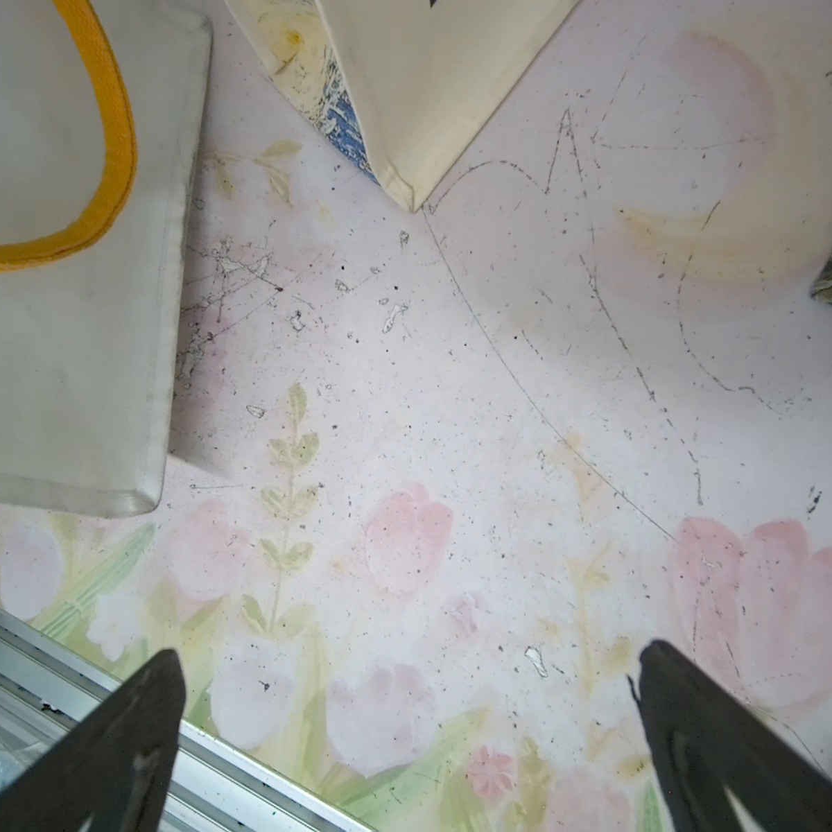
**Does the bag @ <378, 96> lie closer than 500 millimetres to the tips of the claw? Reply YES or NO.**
YES.

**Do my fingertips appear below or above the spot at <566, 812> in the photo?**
Above.

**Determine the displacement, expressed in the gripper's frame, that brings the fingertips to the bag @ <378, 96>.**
16 millimetres to the left / 113 millimetres up / 211 millimetres forward.

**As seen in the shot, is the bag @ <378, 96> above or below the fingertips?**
Above.

